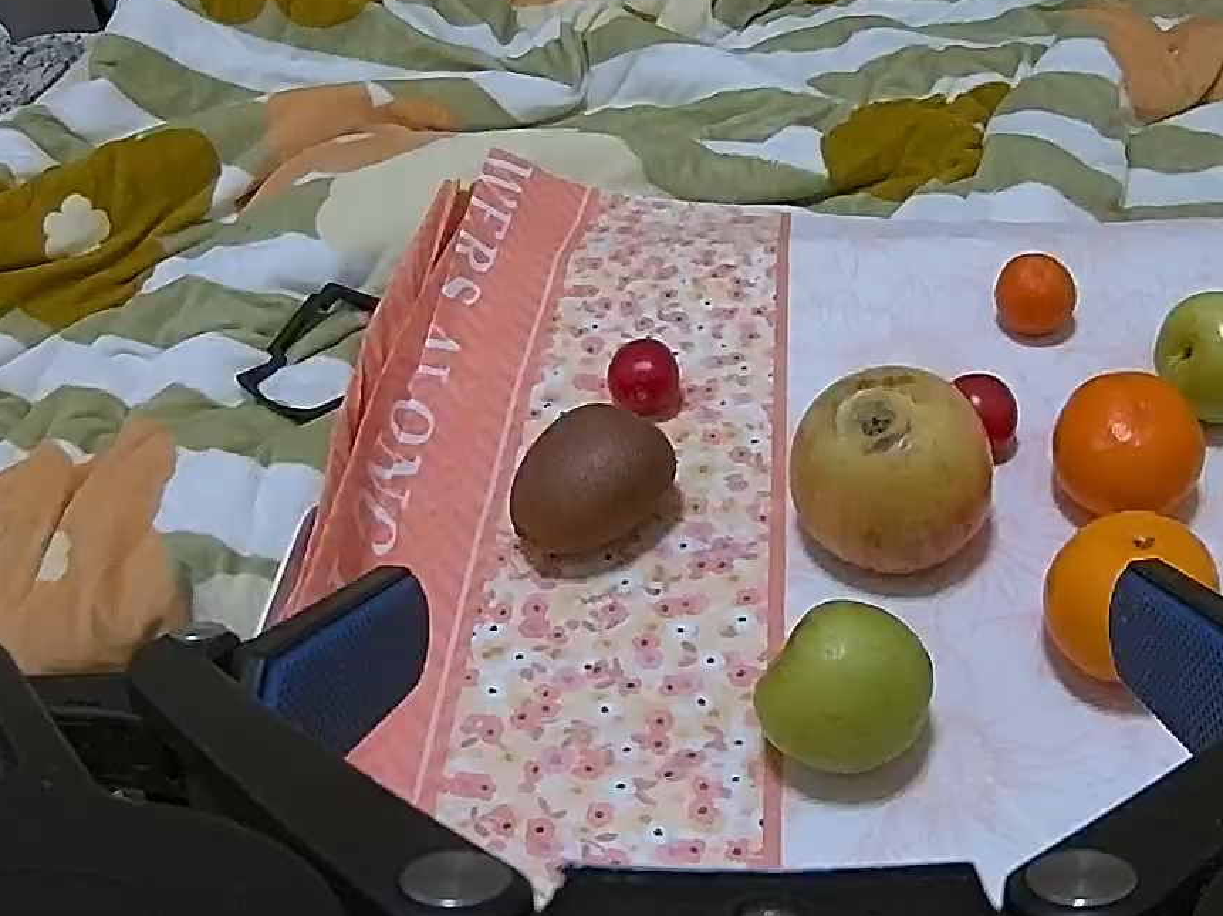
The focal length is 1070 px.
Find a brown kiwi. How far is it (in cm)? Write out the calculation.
Pixel: (598, 467)
Endpoints: (528, 540), (646, 421)
Size in pixels = sqrt((646 - 528)^2 + (540 - 421)^2) = 168 px
Actual size: about 6.1 cm
Depth = focal length * actual size / size in pixels = 1070 * 6.1 / 168 = 38.9 cm
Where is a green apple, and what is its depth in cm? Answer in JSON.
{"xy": [843, 698], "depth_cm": 28.7}
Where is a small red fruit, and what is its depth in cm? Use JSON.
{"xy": [645, 384], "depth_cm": 43.2}
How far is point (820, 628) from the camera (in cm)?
29.8
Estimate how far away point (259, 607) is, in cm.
61.9
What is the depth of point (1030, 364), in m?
0.455
